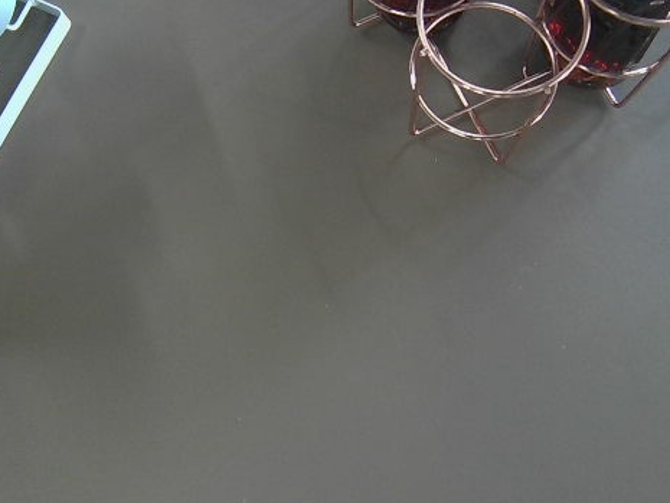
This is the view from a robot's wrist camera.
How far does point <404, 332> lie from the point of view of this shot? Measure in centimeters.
About 42.0 cm
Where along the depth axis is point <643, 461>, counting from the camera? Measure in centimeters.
About 39.7 cm
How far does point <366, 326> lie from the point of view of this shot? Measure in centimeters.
About 42.2 cm
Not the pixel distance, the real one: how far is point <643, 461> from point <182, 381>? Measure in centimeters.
About 28.4 cm
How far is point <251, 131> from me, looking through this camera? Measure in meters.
About 0.454 m
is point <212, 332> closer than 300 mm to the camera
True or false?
False
